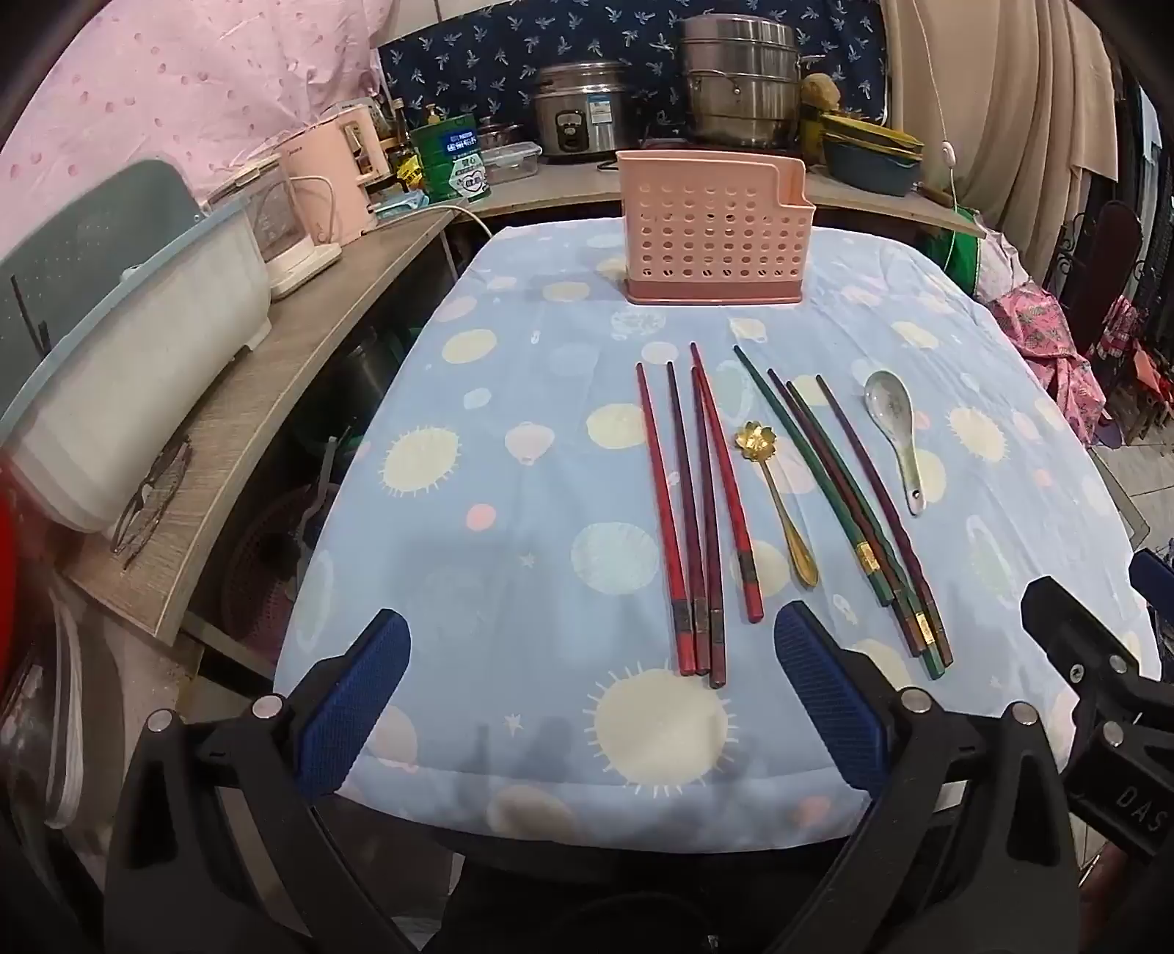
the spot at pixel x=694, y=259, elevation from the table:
1.8 in
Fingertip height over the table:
3.9 in
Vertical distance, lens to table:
8.7 in
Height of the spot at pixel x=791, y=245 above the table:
2.3 in
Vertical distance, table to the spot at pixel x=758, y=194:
4.4 in
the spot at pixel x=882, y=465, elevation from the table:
0.0 in
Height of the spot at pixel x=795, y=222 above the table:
3.3 in
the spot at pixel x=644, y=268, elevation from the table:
1.4 in
